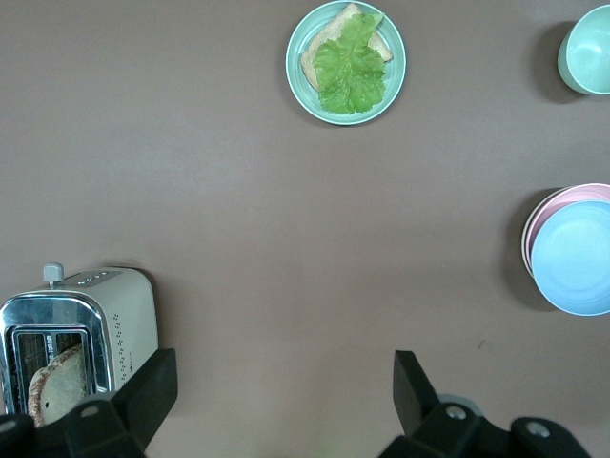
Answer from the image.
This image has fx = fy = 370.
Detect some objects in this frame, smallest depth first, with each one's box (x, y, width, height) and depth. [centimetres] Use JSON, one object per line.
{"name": "bread slice", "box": [28, 344, 59, 83], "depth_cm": 47.9}
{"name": "silver toaster", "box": [0, 263, 158, 150], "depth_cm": 52.0}
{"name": "bread slice", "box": [300, 3, 93, 88], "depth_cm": 60.8}
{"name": "green lettuce leaf", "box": [314, 13, 71, 101], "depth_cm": 61.0}
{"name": "mint green plate", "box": [286, 1, 121, 124], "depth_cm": 61.4}
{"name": "mint green cup", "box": [558, 5, 52, 89], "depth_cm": 62.3}
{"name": "pink plate", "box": [521, 183, 89, 91], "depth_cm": 64.0}
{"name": "blue plate", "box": [532, 200, 78, 116], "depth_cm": 65.3}

